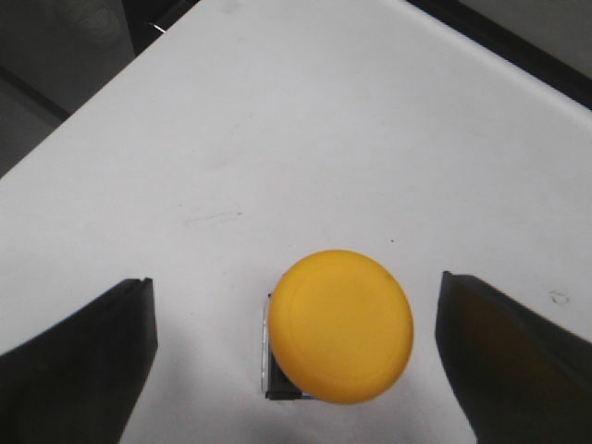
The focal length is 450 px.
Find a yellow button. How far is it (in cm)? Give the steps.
Pixel: (342, 321)
Edge pixels: (340, 251), (340, 402)
Size in pixels = 402 - 251 = 151 px
True size ~ 3.8 cm
Distance = focal length * true size / size in pixels = 450 * 3.8 / 151 = 11.3 cm
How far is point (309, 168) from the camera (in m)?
0.217
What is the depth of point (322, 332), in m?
0.114
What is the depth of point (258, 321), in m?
0.185
